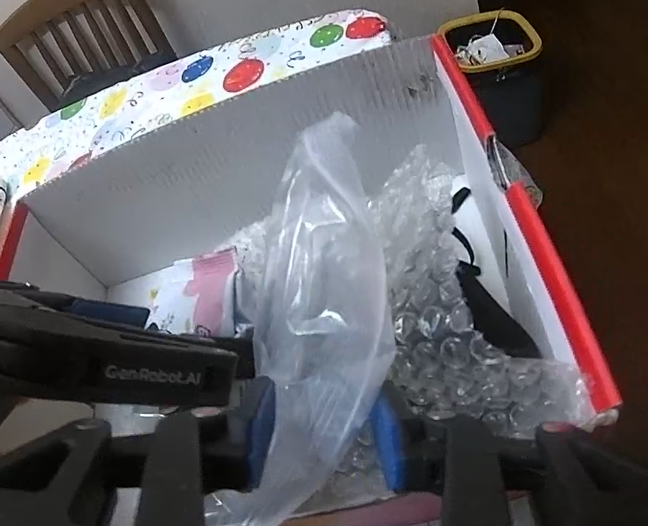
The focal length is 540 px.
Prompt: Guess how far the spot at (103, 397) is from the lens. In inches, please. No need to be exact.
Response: ~6 in

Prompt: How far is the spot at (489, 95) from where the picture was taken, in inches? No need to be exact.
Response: ~45 in

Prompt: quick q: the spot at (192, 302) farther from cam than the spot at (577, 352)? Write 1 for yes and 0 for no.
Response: 1

